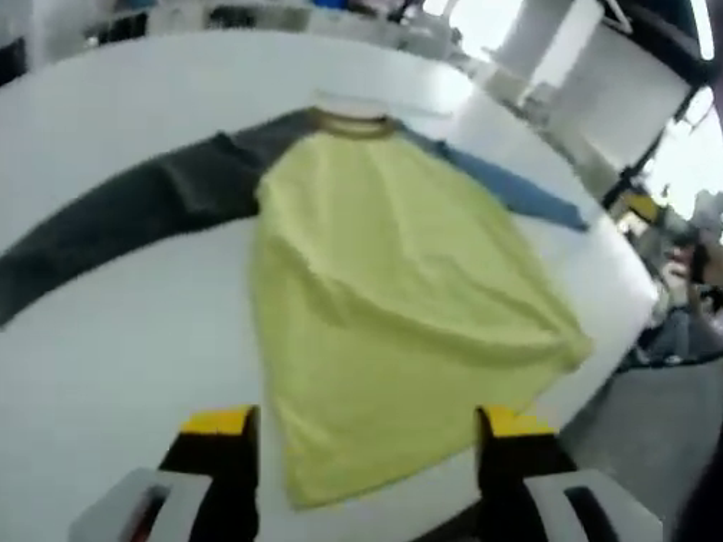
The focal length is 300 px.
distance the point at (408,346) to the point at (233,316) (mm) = 133
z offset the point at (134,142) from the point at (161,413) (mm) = 128
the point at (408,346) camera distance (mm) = 228
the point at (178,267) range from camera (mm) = 210
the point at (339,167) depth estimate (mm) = 338
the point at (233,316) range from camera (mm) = 204
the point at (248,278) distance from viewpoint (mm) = 224
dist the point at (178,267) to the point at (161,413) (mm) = 114
